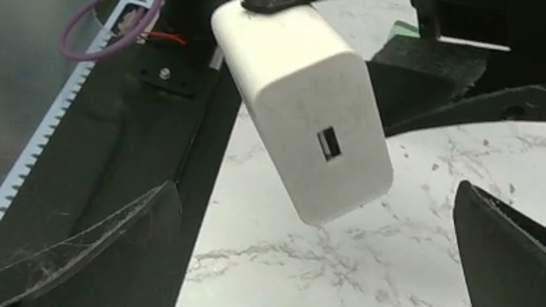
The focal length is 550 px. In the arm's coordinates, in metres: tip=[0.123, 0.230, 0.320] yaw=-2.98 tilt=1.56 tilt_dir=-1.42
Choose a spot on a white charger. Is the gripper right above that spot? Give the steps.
White charger: pixel (305, 85)
Going straight down, the gripper lands at: (300, 231)
Error right in the image ≈ -0.012 m
Error up in the image ≈ 0.016 m
Image right, in the arm's axes = (cos(yaw), sin(yaw)) = (cos(-2.98), sin(-2.98)) = (-0.987, -0.161)
Image up, in the arm's axes = (-sin(yaw), cos(yaw)) = (0.161, -0.987)
Move = error right · image right + error up · image up = -0.012 · (-0.987, -0.161) + 0.016 · (0.161, -0.987) = (0.014, -0.014) m
New position = tip + move = (0.123, 0.230) + (0.014, -0.014) = (0.137, 0.216) m
Length of the move = √(0.014² + (-0.014)²) = 0.01980 m
Lined up (within 0.02 m)? 0.01980 < 0.02, so yes
